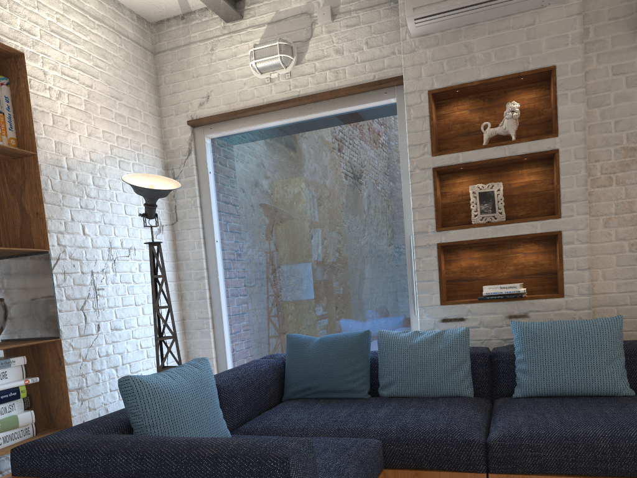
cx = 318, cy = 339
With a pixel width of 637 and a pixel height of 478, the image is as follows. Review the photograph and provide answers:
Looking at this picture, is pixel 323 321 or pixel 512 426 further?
pixel 323 321

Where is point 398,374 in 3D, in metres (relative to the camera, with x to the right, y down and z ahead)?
(0.44, 0.19, 2.99)

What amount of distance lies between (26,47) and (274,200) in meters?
1.67

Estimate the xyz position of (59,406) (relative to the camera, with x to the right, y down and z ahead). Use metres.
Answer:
(-1.21, 0.31, 2.52)

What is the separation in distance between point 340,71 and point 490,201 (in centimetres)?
129

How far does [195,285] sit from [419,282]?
170 centimetres

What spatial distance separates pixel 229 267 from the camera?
4036 millimetres

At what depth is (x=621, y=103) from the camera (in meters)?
2.99

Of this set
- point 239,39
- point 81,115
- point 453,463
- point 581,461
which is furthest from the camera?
point 239,39

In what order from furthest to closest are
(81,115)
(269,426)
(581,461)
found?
1. (81,115)
2. (269,426)
3. (581,461)

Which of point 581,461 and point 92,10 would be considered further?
point 92,10

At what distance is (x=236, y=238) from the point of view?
13.1 ft

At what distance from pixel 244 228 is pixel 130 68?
128 cm

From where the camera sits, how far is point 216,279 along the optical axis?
4013 mm

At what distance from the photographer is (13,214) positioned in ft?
8.12

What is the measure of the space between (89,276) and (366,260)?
1.76m

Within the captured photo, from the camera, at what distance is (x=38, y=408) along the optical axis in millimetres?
2571

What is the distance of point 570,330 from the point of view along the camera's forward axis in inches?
106

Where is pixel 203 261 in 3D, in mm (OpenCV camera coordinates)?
(-845, -577, 3992)

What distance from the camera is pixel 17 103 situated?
239 cm

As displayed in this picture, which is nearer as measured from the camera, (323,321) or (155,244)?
(155,244)

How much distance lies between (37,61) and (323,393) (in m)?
2.39

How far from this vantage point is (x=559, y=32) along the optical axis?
9.49ft
